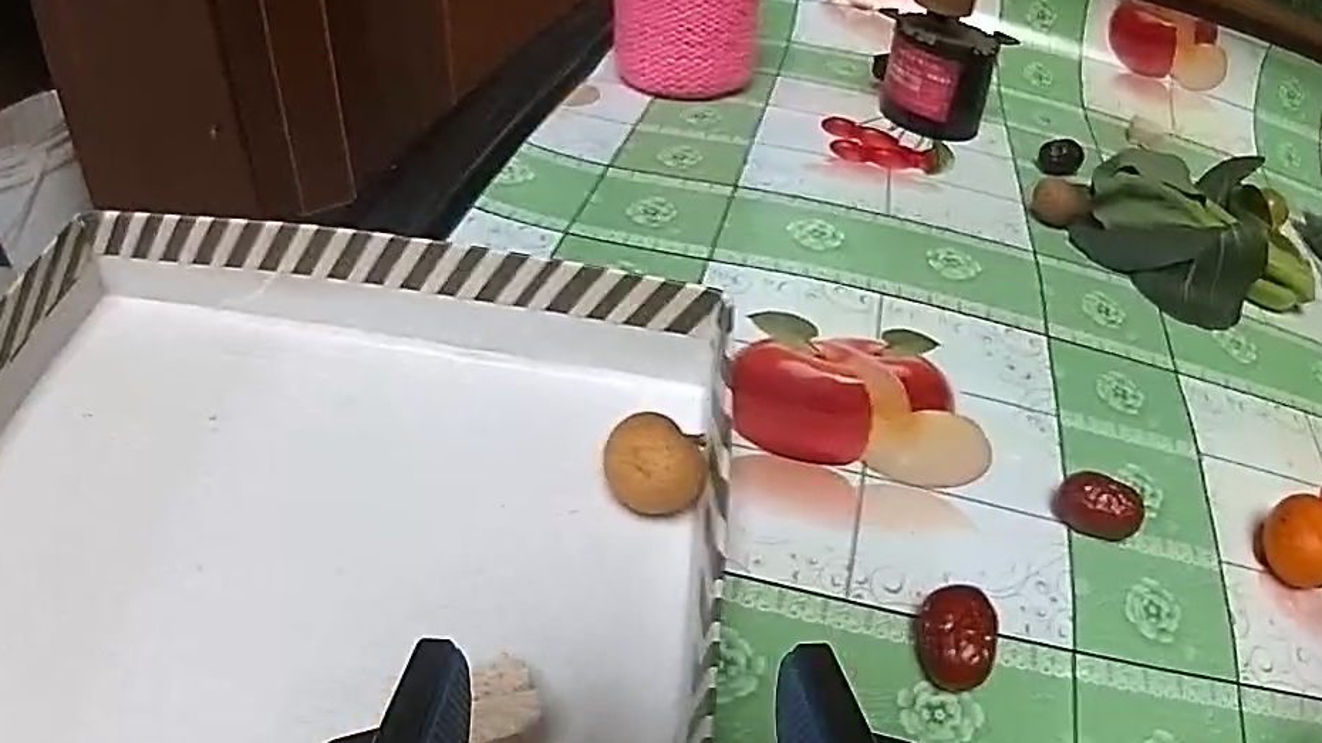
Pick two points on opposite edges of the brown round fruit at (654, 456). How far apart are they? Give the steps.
True size: about 2.7 cm
Edge pixels: (654, 412), (654, 514)
Apparent size = 514 - 412 = 102 px
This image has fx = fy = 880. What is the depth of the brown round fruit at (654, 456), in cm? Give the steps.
Depth = focal length * true size / apparent size = 880 * 2.7 / 102 = 23.3 cm
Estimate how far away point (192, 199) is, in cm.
139.7
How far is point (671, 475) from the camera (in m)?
0.23
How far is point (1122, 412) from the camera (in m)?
0.28
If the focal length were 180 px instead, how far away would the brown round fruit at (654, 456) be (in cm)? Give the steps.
Depth = focal length * true size / apparent size = 180 * 2.7 / 102 = 4.8 cm
